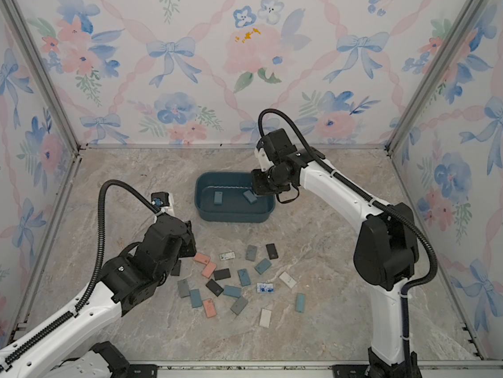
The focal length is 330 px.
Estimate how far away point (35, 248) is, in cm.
100.8
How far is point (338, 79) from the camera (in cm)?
105.3
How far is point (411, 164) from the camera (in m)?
1.172
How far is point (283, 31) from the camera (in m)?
0.940
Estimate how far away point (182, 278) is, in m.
0.913
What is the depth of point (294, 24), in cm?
92.4
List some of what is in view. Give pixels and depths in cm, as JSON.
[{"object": "black eraser", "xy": [271, 249], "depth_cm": 96.5}, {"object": "white eraser", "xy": [290, 282], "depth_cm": 90.0}, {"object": "teal eraser", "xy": [196, 295], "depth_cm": 88.5}, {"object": "grey-green eraser bottom", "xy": [239, 305], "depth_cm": 86.3}, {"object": "blue eraser", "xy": [245, 280], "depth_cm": 90.4}, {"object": "grey eraser", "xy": [251, 255], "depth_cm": 95.0}]
